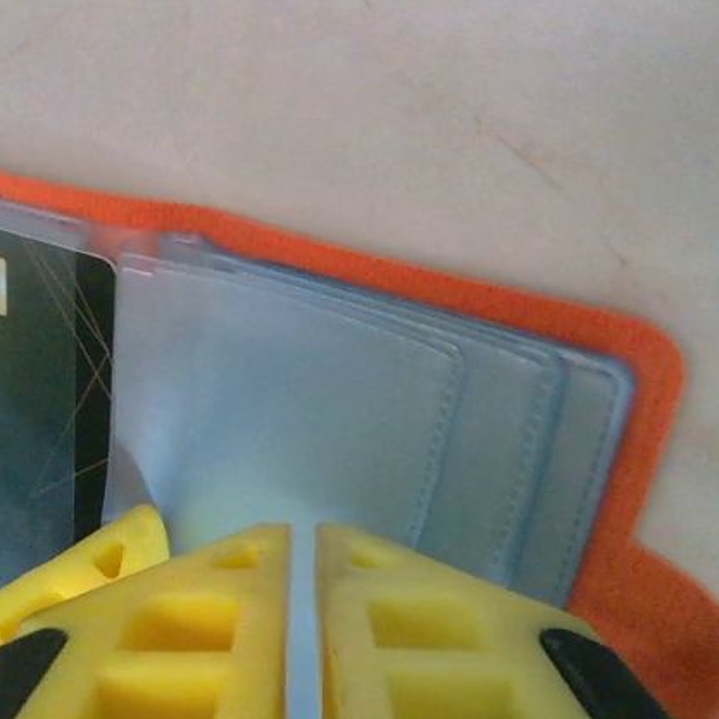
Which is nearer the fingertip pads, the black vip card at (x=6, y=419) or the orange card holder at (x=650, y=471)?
orange card holder
